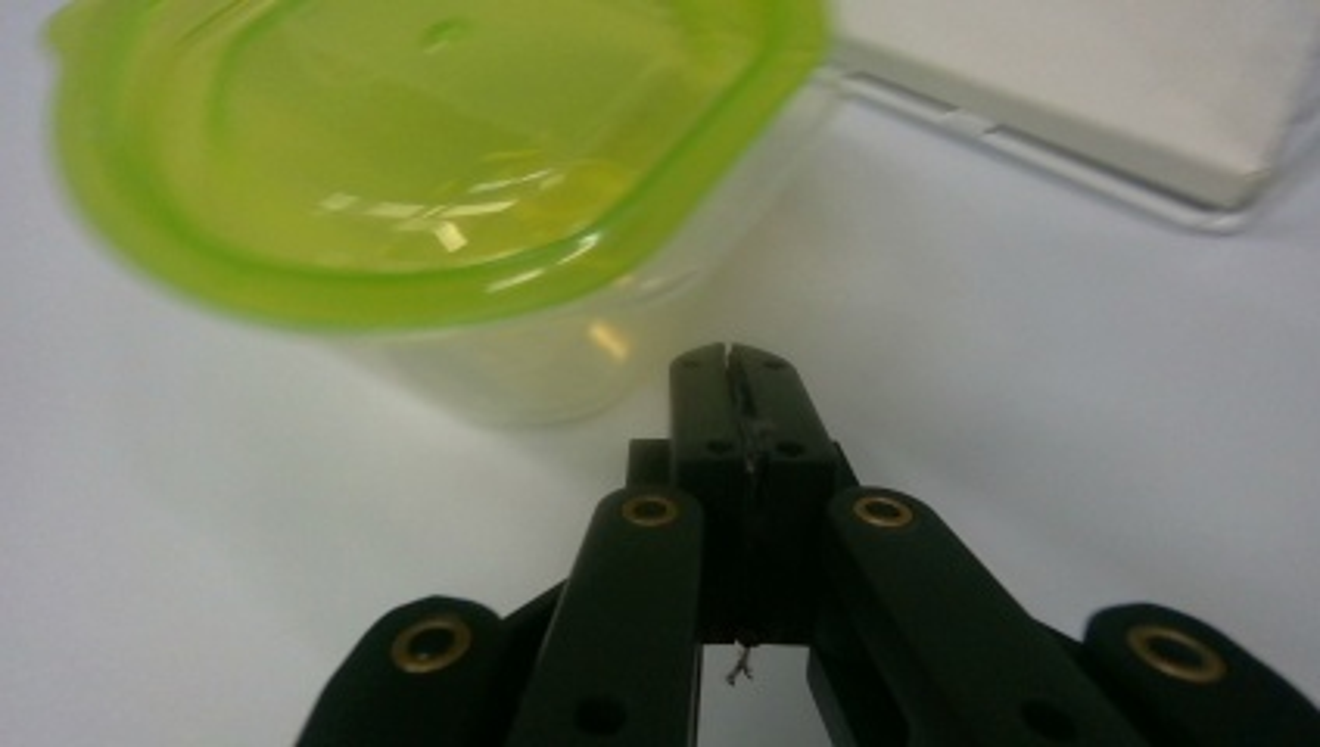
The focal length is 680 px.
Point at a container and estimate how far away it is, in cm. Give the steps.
Location: (452, 182)
Edge pixels: (85, 210), (754, 210)
Size in pixels = 754 − 85 = 669 px
Real size ≈ 16.7 cm
Distance from the camera = focal length × real size ÷ size in pixels = 680 × 16.7 ÷ 669 = 17.0 cm
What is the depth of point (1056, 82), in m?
0.15
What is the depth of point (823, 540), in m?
0.07
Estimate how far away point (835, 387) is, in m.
0.13
